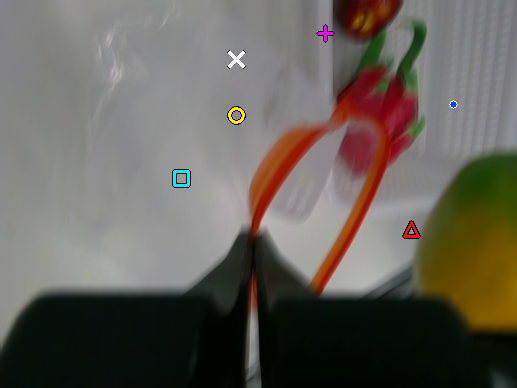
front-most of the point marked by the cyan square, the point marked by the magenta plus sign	the point marked by the magenta plus sign
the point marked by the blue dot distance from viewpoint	42.9cm
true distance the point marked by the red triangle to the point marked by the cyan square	36.8cm
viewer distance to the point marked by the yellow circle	37.6cm
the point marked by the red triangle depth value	50.2cm
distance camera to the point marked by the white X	36.2cm
